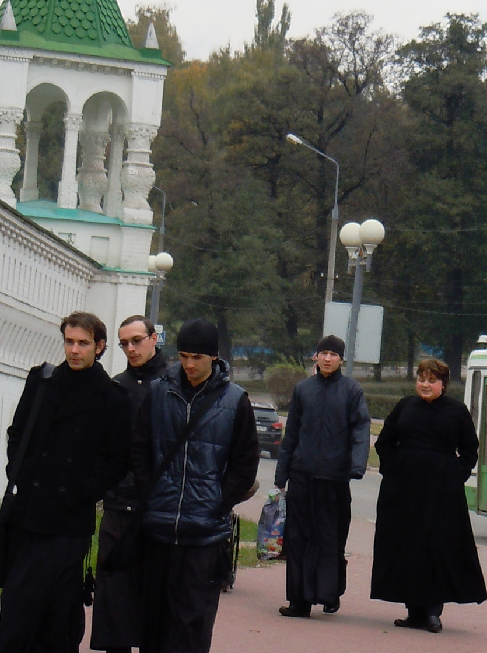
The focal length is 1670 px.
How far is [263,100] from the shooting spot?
7051 centimetres

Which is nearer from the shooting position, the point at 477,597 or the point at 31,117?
the point at 477,597

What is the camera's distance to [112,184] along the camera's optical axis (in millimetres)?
28393

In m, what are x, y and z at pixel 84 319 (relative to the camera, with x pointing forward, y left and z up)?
(7.28, 0.69, 0.03)

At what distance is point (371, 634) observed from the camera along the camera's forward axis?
412 inches

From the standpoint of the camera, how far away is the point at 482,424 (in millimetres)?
24172

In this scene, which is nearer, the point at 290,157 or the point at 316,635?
the point at 316,635

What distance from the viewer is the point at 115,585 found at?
7956 millimetres

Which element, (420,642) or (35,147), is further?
(35,147)

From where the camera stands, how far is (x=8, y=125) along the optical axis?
26.6 metres

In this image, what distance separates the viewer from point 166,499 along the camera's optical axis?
719 cm

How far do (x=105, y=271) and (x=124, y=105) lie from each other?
2.90m

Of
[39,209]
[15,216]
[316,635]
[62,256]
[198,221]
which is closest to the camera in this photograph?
[316,635]

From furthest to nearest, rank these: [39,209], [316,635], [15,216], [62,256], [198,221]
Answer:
[198,221]
[39,209]
[62,256]
[15,216]
[316,635]

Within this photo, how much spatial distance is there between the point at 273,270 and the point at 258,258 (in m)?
1.43

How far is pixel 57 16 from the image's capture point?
2765cm

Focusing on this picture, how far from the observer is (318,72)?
7124cm

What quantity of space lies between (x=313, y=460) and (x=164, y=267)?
1189 inches

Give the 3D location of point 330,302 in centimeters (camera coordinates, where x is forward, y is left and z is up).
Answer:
(2714, -142, 39)

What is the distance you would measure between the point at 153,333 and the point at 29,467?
153cm

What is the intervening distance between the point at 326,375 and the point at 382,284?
6301cm

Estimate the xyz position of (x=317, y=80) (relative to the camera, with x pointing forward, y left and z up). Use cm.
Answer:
(7107, -317, 1057)

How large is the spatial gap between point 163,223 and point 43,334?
34607 millimetres
